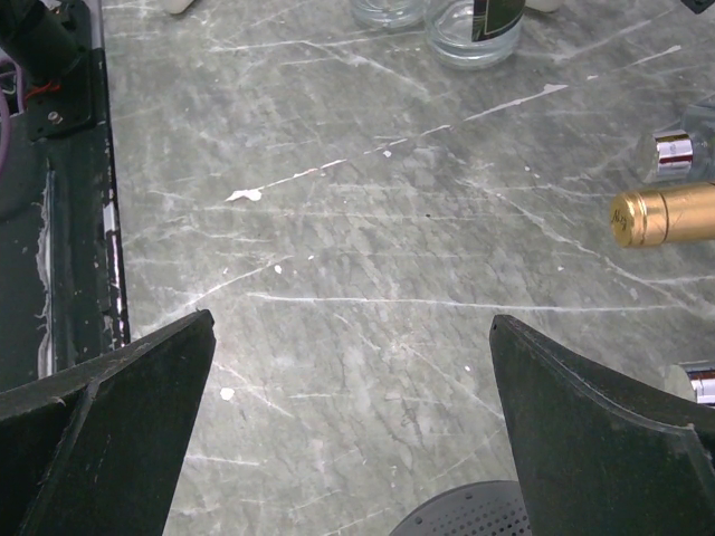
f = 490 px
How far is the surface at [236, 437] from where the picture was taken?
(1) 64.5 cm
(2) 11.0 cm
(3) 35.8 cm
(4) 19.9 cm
(3)
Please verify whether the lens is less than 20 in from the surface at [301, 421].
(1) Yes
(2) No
(1)
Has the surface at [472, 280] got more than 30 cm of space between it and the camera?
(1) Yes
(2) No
(1)
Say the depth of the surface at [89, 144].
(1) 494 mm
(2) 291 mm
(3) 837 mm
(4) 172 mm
(1)
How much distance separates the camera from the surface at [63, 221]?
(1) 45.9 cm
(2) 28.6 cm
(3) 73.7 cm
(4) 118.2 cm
(1)
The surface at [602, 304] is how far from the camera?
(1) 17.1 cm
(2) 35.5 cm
(2)
